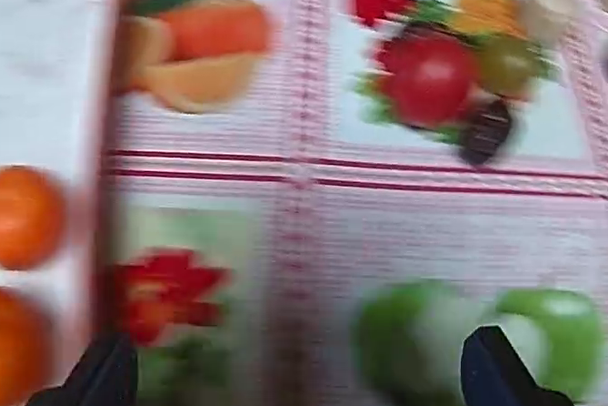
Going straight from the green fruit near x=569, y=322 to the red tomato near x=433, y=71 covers 9.5 centimetres.
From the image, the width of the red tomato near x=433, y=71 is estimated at 3.1 centimetres.
